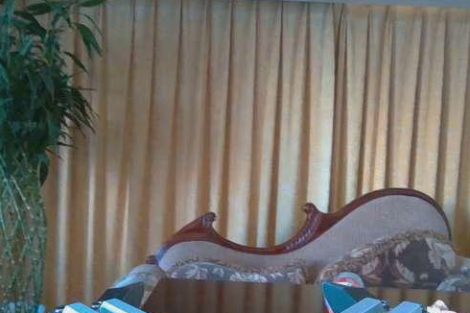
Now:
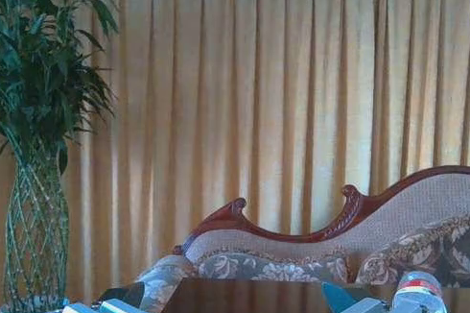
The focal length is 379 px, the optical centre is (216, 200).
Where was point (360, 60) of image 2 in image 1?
[321, 90]
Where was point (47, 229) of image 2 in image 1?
[26, 238]
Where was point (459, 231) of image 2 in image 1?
[402, 246]
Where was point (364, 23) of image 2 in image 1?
[325, 58]
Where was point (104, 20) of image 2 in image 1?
[88, 43]
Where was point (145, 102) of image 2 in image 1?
[123, 119]
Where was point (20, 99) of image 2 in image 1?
[7, 114]
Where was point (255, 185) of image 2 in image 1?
[225, 201]
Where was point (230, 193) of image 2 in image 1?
[201, 207]
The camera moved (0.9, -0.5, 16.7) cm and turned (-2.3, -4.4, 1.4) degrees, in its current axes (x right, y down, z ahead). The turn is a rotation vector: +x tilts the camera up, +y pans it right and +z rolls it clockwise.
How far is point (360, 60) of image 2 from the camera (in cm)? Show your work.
Same point in image 1: (321, 90)
Lens distortion: small
Without the rotation = (321, 90) rotated by (2.3, 4.4, -1.4) degrees = (352, 67)
Shift in x = 352 − 360 = -8 px, too small to triangulate
Depth ≈ 235.2 cm
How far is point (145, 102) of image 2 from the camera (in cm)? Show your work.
Same point in image 1: (123, 119)
Lens distortion: small
Without the rotation = (123, 119) rotated by (2.3, 4.4, -1.4) degrees = (151, 106)
Shift in x = 151 − 145 = 6 px, too small to triangulate
Depth ≈ 249.3 cm
